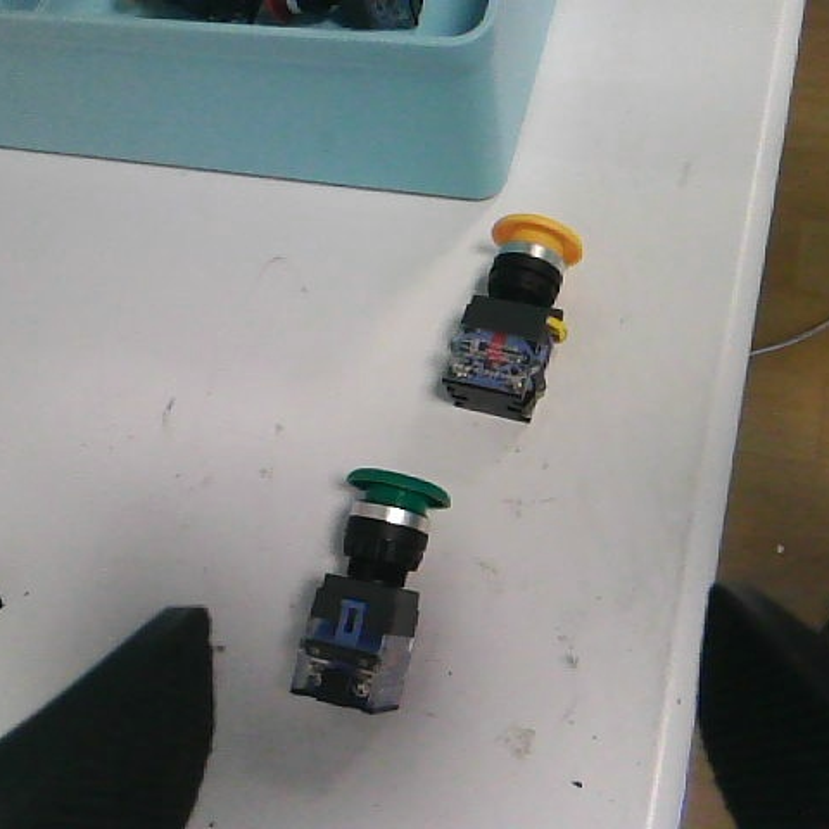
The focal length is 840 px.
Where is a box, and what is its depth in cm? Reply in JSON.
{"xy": [413, 111], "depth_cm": 32.4}
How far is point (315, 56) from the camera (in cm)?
30.4
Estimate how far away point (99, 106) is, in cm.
37.2
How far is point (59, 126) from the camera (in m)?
0.40
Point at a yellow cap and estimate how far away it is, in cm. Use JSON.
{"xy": [532, 228], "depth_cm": 33.1}
